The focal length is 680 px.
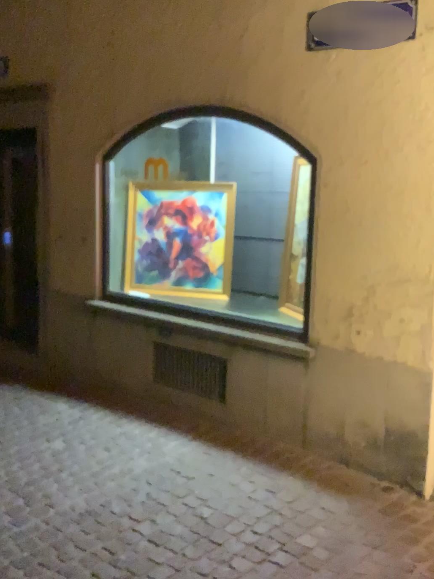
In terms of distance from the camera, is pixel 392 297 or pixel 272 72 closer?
pixel 392 297

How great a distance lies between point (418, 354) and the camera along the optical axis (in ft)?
12.1

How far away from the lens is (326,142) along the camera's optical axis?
3897 millimetres

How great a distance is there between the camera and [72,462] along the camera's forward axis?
407 cm

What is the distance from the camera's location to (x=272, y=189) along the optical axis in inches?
168

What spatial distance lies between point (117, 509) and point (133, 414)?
1.53 metres

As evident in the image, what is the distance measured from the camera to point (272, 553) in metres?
3.11

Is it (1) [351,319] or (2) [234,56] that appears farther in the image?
(2) [234,56]

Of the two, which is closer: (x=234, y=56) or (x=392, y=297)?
(x=392, y=297)

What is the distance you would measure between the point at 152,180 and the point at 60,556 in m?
2.67

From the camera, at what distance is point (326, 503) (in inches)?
141

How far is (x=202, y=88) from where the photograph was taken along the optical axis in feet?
14.5

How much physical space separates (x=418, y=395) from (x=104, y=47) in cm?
324

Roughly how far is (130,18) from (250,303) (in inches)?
86.4

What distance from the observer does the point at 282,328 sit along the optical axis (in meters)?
4.27

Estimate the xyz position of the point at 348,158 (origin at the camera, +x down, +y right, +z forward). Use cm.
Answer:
(-74, 74, 382)

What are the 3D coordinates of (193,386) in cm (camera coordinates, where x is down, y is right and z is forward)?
(67, -16, 478)

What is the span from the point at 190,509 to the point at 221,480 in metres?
0.35

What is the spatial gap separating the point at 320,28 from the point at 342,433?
235cm

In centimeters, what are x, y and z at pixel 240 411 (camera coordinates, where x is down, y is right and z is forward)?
(80, 16, 453)

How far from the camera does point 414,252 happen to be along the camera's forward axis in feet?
11.9
